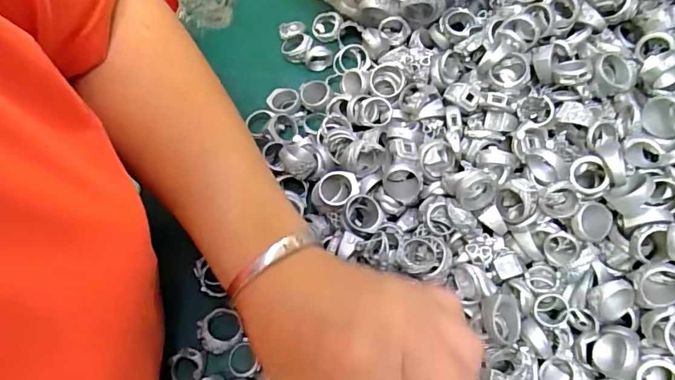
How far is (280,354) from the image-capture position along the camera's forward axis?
0.211 m

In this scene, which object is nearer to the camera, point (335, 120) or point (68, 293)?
point (68, 293)

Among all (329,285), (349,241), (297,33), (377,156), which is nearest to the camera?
(329,285)

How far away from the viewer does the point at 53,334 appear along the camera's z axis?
175mm

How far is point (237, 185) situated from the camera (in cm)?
24.9

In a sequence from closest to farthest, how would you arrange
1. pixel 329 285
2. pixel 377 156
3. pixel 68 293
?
pixel 68 293, pixel 329 285, pixel 377 156

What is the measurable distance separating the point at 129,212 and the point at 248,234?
0.056 metres

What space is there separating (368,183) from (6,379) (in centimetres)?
21.9

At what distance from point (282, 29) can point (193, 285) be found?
0.715ft

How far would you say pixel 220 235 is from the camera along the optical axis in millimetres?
239

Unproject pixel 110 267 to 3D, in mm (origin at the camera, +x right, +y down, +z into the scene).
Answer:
(-93, 32, 196)

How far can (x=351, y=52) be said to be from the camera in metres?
0.390

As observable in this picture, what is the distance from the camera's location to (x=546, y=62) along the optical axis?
12.81 inches

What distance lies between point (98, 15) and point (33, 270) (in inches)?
5.15

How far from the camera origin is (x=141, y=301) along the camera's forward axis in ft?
0.727

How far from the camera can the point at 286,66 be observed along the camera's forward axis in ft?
1.292

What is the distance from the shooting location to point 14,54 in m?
0.163

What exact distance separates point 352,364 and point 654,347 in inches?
8.03

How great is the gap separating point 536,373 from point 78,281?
248 millimetres

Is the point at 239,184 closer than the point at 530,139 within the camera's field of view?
Yes

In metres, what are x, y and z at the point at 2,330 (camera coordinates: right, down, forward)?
(-0.110, 0.046, 0.157)

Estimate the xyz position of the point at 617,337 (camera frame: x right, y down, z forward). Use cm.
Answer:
(16.2, 8.5, 27.7)

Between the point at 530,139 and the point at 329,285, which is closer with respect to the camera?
the point at 329,285
